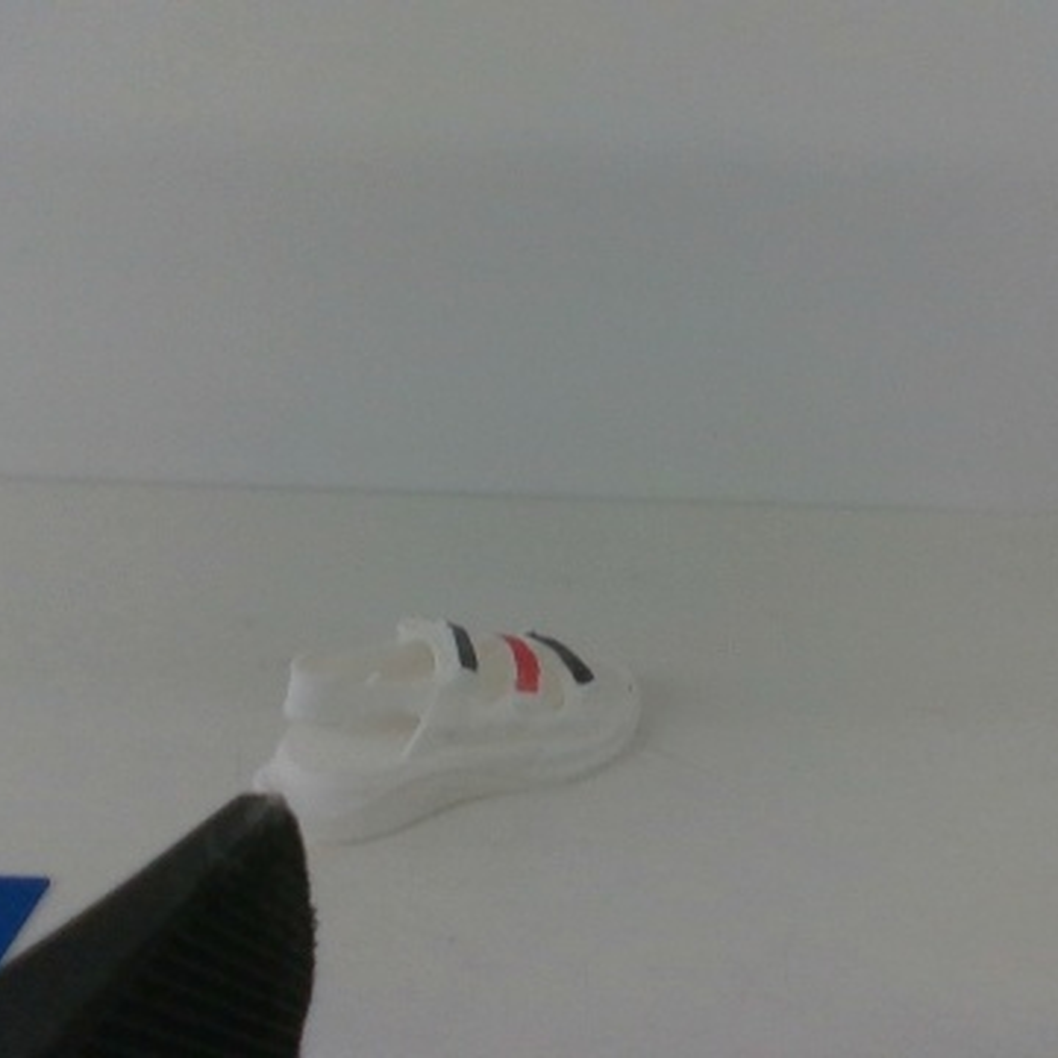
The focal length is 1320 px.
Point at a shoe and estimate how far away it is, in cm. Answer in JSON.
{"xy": [462, 724], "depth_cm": 42.4}
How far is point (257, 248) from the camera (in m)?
0.62
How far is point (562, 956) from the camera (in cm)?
36.4
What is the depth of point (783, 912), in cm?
38.2
